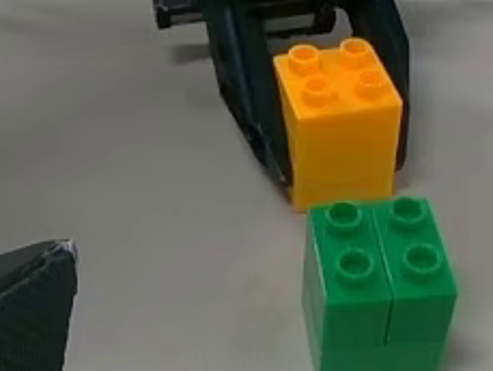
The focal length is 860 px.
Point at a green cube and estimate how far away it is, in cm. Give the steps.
Pixel: (414, 255)
Opposite edges: (405, 196), (425, 344)
Size in pixels = sqrt((425 - 405)^2 + (344 - 196)^2) = 149 px
Actual size ≈ 3.4 cm
Distance = focal length * actual size / size in pixels = 860 * 3.4 / 149 = 19.6 cm
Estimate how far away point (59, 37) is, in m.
0.316
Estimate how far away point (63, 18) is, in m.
0.325
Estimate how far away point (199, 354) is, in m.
0.215
